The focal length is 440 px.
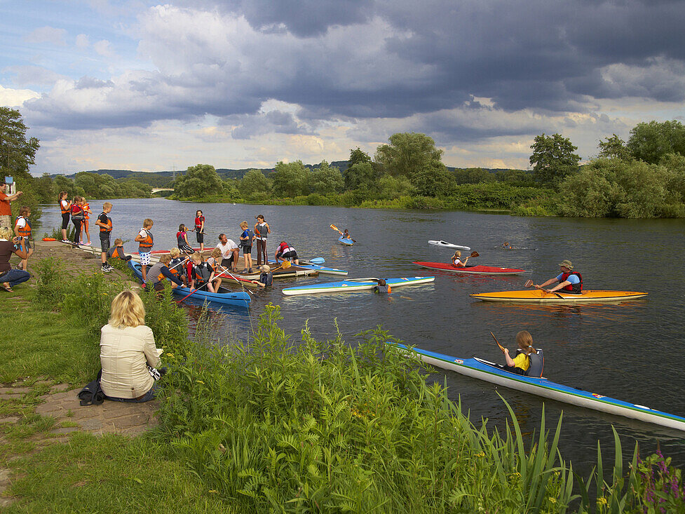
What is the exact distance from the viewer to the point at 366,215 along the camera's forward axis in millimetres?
56007

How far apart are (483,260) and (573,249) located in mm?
6964

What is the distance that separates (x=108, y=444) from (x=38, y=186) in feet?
213

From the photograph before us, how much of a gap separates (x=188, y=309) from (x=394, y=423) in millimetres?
10832

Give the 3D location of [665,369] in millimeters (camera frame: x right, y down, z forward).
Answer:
(6926, 2426, 9344)

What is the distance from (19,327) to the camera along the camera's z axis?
24.1ft

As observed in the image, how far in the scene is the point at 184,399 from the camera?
4.75m

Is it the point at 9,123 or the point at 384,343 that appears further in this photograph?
the point at 9,123

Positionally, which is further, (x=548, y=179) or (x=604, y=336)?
(x=548, y=179)

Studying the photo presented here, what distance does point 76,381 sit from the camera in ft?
18.6

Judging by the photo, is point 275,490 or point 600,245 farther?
point 600,245

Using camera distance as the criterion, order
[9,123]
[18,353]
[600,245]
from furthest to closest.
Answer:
[9,123] > [600,245] > [18,353]

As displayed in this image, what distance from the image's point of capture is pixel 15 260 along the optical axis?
585 inches

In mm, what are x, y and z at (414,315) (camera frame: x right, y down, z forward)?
(2188, 1764, 13238)

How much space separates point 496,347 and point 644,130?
216ft

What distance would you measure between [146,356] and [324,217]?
50386 millimetres

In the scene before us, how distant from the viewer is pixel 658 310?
13777 millimetres

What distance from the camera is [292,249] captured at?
62.8 ft

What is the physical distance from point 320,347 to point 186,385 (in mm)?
1627

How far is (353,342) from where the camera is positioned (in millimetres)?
10420

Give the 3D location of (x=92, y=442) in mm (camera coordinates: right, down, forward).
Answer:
(-2391, 1775, 4221)

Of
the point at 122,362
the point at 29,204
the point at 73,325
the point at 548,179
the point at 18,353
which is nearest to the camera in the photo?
the point at 122,362

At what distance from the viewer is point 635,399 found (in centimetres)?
804
